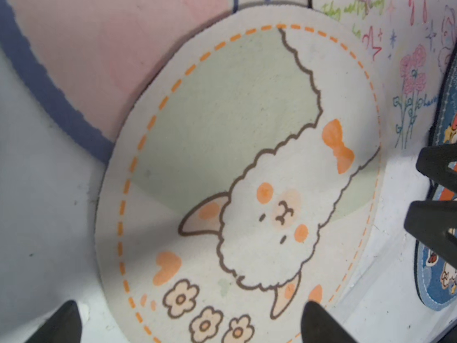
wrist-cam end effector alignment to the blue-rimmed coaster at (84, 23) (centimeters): 3.6 to the left, then 8.4 up
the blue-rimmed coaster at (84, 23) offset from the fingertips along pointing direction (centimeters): 3.5
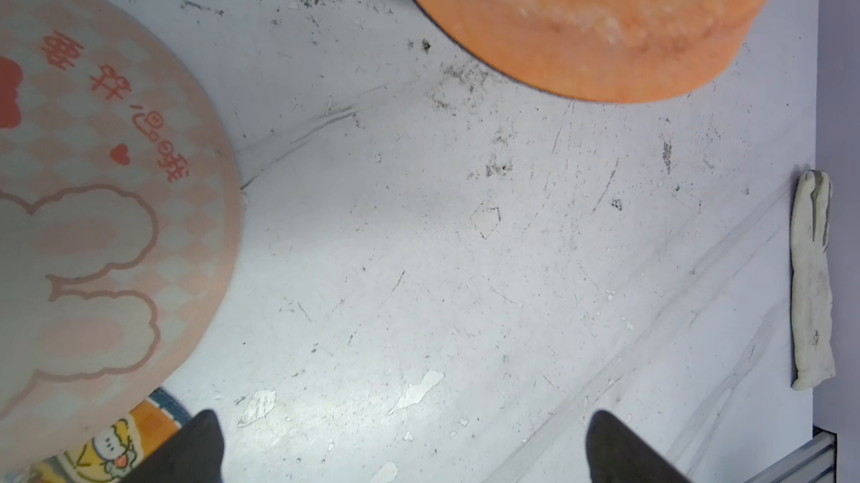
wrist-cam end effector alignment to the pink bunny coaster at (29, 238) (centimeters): 14.9 to the left, then 1.7 up
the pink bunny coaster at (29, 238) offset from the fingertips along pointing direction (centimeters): 6.4
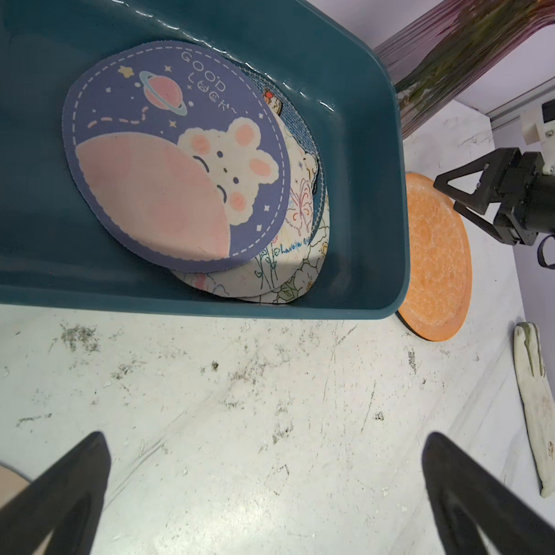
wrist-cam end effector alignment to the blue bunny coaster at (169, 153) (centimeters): 7.5 to the left, then 5.8 up
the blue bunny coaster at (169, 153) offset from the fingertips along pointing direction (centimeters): 17.9
